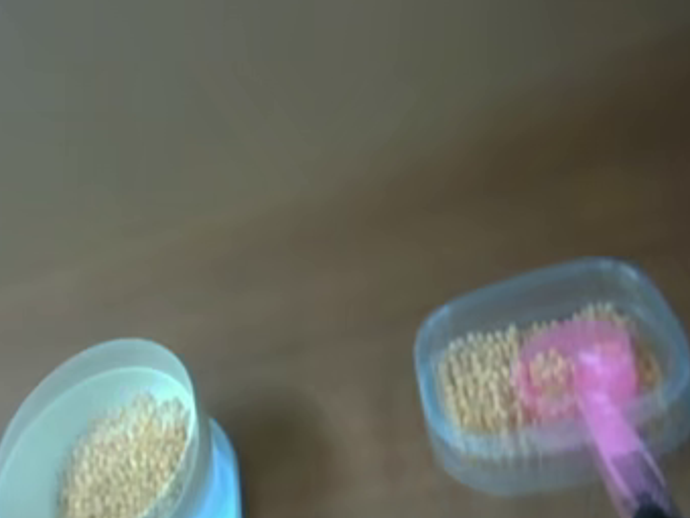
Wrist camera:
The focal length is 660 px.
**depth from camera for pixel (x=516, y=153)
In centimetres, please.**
Roughly 65.0 centimeters

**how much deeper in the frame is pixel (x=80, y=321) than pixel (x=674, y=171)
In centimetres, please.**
Roughly 12.5 centimeters

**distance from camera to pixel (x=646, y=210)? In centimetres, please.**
Roughly 55.9 centimeters

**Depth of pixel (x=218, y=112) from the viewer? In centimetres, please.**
Roughly 65.9 centimeters

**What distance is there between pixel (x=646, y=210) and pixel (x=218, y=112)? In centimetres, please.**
Roughly 40.2 centimeters

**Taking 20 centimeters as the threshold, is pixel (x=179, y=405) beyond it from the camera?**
Yep

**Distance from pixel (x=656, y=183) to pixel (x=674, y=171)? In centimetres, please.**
Roughly 1.9 centimeters

